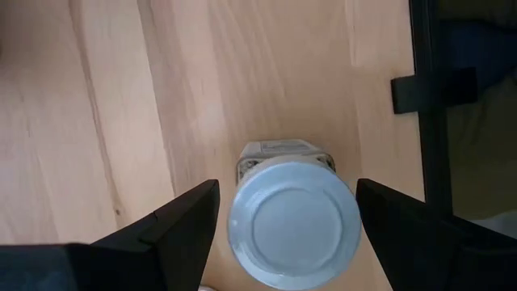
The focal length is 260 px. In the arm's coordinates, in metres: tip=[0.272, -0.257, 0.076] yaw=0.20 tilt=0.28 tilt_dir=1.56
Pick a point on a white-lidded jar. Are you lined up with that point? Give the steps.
White-lidded jar: at (295, 221)
Where the gripper would land: (284, 193)
Error right in the picture ~ 0.000 m
Error up in the picture ~ -0.003 m
Picture right, in the arm's axes = (cos(yaw), sin(yaw)) = (cos(0.20), sin(0.20)) = (0.980, 0.199)
Picture up, in the arm's axes = (-sin(yaw), cos(yaw)) = (-0.199, 0.980)
Move = error right * picture right + error up * picture up = 0.000 * (0.980, 0.199) + (-0.003) * (-0.199, 0.980) = (0.001, -0.003) m
New position = tip + move = (0.272, -0.257) + (0.001, -0.003) = (0.273, -0.260) m
Length of the move = sqrt(0.001**2 + (-0.003)**2) = 0.003 m
Lined up (within 0.02 m)? 0.003 < 0.02, so yes
